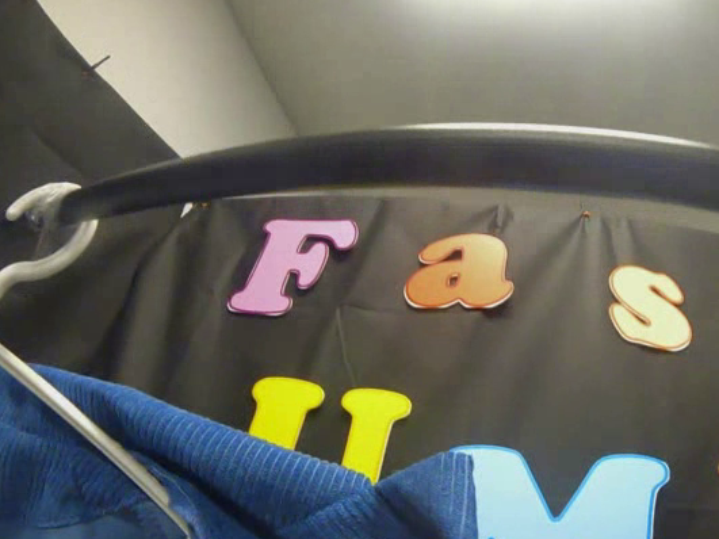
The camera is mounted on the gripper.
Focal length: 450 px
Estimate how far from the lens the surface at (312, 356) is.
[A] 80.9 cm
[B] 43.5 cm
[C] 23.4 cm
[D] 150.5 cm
A
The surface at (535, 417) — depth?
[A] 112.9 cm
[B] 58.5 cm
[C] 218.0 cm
B
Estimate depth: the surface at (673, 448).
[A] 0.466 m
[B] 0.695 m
A
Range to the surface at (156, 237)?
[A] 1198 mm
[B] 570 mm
A
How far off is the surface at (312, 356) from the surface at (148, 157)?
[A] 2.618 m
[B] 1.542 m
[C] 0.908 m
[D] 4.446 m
C
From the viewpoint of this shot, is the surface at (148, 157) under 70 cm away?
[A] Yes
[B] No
B
